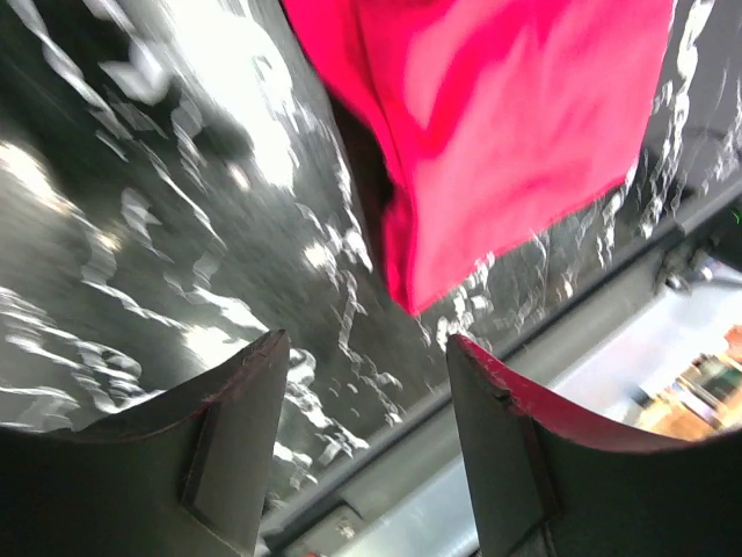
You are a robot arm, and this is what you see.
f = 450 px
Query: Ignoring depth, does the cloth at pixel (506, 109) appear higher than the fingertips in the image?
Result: Yes
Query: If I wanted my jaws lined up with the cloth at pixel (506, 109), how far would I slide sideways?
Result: Right 6.1cm
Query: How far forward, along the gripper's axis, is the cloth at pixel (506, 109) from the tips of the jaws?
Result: 10.9cm
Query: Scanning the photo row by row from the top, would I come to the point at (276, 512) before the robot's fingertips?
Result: No
